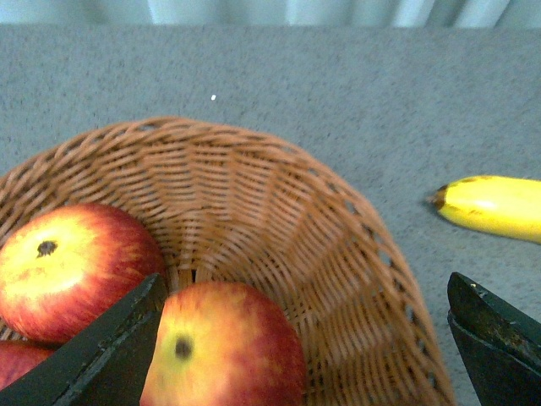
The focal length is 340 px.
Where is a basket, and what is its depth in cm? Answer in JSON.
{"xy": [235, 203], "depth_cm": 21.7}
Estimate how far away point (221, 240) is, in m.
0.22
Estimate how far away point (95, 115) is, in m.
0.28
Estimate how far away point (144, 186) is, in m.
0.21
